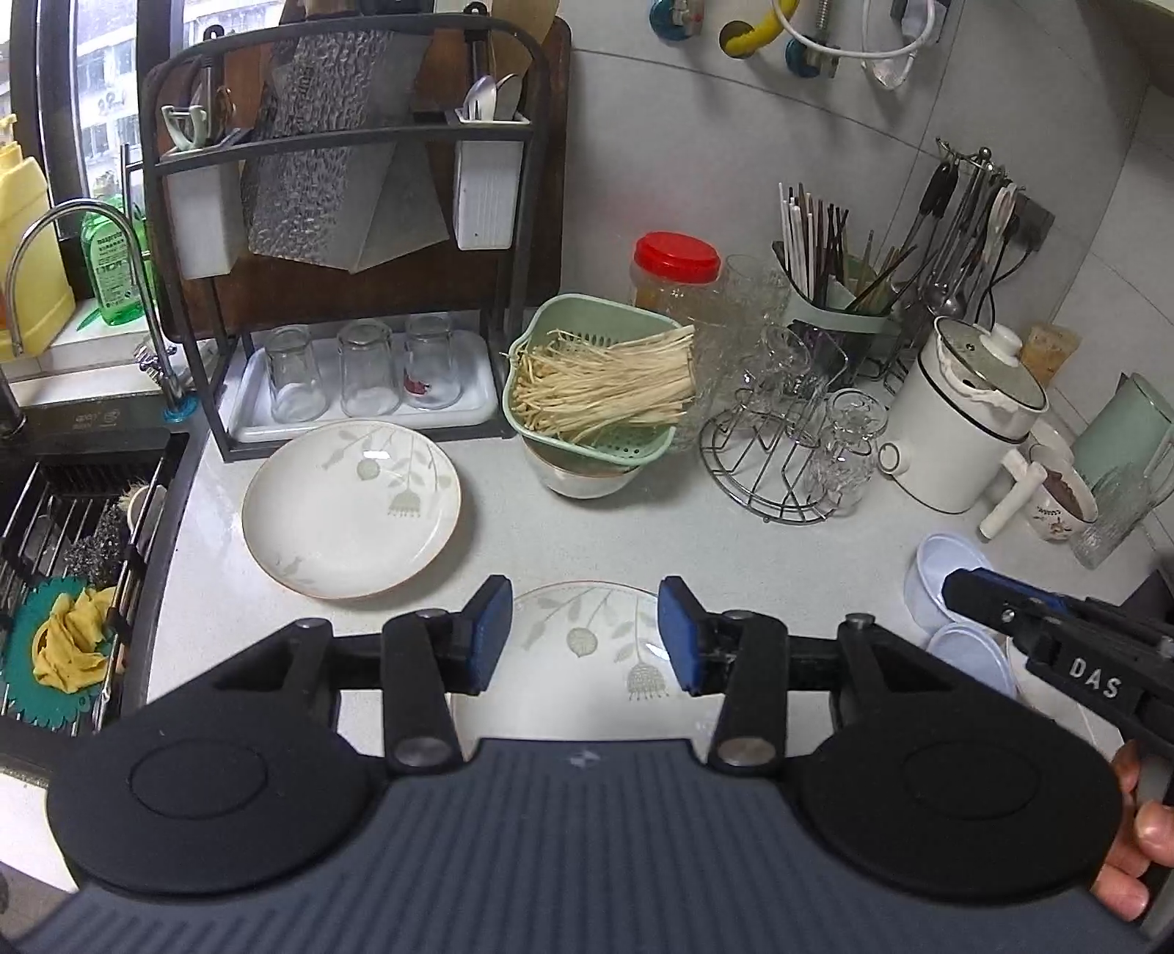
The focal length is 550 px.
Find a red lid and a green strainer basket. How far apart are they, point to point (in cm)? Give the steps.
Red lid: pixel (674, 256), depth ~ 52.6 cm
Green strainer basket: pixel (605, 323), depth ~ 46.2 cm
Offset in the image plane ~ 11.5 cm
Depth offset = 52.6 - 46.2 = 6.4 cm
Total distance = sqrt(offset in the image plane**2 + depth offset**2) = sqrt(11.5**2 + 6.4**2) = 13.2 cm
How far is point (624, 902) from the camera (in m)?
0.038
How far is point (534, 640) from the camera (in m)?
0.369
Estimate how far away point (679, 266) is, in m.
0.527
